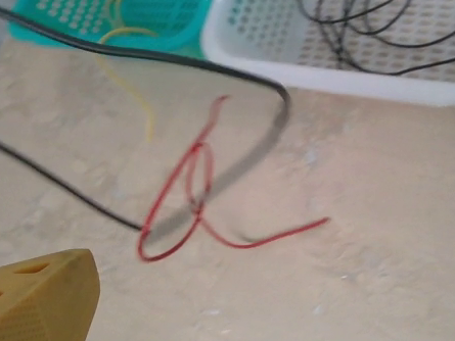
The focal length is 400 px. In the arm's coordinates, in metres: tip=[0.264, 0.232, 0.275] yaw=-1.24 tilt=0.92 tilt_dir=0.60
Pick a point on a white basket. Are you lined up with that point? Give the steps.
White basket: at (257, 32)
Where the gripper would land if lowered vertically: (391, 288)
Error right in the image ≈ -0.094 m
Error up in the image ≈ 0.225 m
Image right, in the arm's axes = (cos(yaw), sin(yaw)) = (cos(-1.24), sin(-1.24)) = (0.325, -0.946)
Image up, in the arm's axes = (-sin(yaw), cos(yaw)) = (0.946, 0.325)
Move = error right · image right + error up · image up = -0.094 · (0.325, -0.946) + 0.225 · (0.946, 0.325) = (0.182, 0.162) m
Target = tip + move = (0.264, 0.232) + (0.182, 0.162) = (0.446, 0.394) m
Distance to move = √(0.182² + 0.162²) = 0.244 m
Lined up (within 0.02 m)? 0.244 ≥ 0.02, so no
